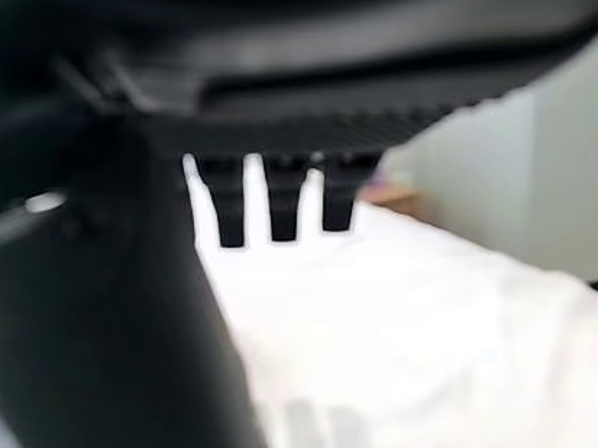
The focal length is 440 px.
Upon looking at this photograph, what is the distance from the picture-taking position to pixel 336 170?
11.2cm

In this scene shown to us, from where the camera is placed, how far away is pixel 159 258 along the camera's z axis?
0.063 m

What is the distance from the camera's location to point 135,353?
0.200 ft

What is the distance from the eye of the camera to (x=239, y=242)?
0.141m

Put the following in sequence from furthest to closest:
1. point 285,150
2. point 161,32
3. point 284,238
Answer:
1. point 284,238
2. point 285,150
3. point 161,32

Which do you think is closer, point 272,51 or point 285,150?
point 272,51

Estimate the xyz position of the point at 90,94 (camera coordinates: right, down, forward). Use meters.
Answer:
(-0.026, -0.016, 0.053)

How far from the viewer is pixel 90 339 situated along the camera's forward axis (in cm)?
5.9

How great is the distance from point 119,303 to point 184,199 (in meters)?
0.020

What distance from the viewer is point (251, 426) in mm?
77

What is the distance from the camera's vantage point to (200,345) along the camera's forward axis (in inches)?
2.63

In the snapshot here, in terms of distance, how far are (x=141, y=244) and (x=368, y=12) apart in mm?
41

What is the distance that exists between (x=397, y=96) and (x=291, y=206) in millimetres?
72

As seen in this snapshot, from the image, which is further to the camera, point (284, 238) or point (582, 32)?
point (284, 238)

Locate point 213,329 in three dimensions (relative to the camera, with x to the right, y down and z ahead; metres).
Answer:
(-0.014, 0.017, 0.070)

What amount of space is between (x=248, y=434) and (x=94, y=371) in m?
0.031

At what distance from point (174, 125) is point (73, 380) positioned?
3.9 centimetres

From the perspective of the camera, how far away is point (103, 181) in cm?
5.9

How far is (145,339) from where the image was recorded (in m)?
0.061

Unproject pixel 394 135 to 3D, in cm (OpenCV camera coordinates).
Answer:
(1.6, -1.4, 7.3)

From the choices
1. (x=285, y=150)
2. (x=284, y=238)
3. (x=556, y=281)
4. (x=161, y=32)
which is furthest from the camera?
(x=556, y=281)

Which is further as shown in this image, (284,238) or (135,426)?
(284,238)
